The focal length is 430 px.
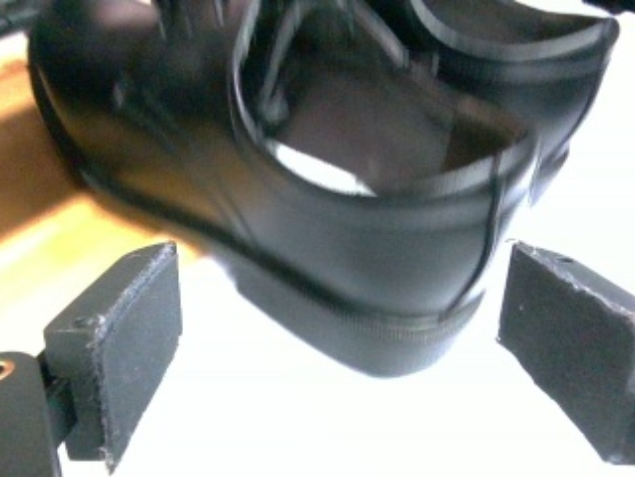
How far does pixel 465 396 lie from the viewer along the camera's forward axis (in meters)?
0.180

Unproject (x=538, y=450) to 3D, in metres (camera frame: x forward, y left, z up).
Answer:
(0.169, -0.086, -0.082)

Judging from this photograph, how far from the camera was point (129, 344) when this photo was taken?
73mm

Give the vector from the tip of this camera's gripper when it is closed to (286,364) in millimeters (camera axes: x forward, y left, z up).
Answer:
(67, 19, -46)

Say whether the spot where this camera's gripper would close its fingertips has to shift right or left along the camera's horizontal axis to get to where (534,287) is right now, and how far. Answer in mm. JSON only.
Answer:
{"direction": "right", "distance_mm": 37}

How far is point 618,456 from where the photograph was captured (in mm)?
70

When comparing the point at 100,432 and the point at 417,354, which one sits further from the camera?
the point at 417,354

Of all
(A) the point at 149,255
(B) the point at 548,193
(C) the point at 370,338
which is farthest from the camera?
(B) the point at 548,193

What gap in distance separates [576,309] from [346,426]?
4.55 inches

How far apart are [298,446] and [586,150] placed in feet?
0.847

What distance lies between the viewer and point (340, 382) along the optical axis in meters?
0.179

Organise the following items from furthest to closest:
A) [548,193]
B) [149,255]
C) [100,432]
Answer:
[548,193]
[149,255]
[100,432]

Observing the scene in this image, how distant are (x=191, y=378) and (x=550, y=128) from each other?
0.642 ft

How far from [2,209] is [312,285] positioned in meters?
0.168

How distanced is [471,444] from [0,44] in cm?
38.9

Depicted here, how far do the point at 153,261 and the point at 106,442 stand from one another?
0.033 meters

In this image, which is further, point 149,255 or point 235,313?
point 235,313

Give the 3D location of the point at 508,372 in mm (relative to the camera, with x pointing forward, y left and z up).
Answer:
(188, -82, -58)

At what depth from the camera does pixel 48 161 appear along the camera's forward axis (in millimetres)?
236

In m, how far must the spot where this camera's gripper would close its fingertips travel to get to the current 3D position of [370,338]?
0.069

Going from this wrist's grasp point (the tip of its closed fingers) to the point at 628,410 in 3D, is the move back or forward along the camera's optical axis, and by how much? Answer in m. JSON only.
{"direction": "back", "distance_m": 0.046}

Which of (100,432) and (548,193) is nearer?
(100,432)

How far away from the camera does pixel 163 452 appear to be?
15.7 centimetres

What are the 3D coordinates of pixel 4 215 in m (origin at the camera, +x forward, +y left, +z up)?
(0.211, 0.158, 0.012)

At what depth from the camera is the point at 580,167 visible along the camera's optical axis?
27.3 centimetres

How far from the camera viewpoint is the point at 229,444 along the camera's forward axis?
6.31 inches

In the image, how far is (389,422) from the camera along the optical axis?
17.1cm
